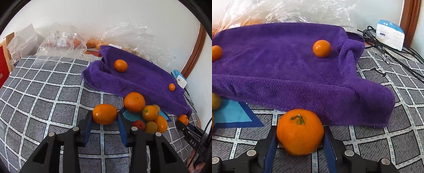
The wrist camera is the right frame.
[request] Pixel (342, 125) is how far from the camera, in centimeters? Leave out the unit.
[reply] 13.0
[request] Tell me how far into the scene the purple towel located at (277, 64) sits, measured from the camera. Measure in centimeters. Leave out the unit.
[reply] 19.2
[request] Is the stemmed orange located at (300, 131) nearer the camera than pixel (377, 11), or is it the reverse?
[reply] stemmed orange located at (300, 131)
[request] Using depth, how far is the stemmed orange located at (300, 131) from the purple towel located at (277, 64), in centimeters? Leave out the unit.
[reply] 13.4
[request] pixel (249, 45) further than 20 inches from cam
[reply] No
